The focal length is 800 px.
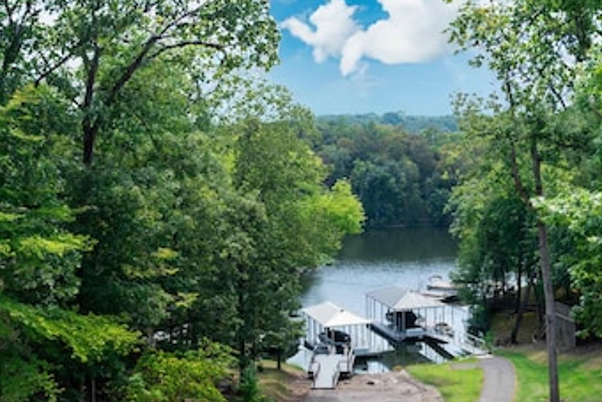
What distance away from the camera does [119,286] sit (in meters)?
20.0

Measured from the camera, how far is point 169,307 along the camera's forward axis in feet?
80.7

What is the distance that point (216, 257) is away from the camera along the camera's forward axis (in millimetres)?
27281

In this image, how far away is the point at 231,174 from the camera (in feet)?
118

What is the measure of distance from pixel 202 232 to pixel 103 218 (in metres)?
5.78

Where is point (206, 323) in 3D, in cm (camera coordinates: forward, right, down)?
(2626, -310, 402)

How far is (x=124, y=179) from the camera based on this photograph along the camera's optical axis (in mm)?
20054

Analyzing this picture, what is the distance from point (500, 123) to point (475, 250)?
23.1 metres

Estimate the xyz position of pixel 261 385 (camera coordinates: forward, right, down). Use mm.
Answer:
(31050, -1550, 7213)

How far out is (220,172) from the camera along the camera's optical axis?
1153 inches

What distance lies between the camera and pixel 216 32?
22.0 metres

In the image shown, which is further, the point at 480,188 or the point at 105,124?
the point at 480,188

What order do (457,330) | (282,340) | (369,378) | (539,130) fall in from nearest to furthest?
(539,130) → (282,340) → (369,378) → (457,330)

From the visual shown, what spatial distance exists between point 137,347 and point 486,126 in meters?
13.8

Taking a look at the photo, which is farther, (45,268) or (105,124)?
(105,124)

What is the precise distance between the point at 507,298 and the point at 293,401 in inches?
1118

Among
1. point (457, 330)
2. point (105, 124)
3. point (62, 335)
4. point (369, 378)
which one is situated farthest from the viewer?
point (457, 330)

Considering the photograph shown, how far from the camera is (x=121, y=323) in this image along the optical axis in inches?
781

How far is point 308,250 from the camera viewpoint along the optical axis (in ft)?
116

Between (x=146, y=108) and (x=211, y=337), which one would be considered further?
(x=211, y=337)

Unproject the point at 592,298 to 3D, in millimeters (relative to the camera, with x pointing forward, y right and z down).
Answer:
(10490, 3920, 1309)

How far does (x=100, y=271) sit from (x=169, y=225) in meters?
2.27

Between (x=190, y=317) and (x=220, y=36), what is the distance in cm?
945
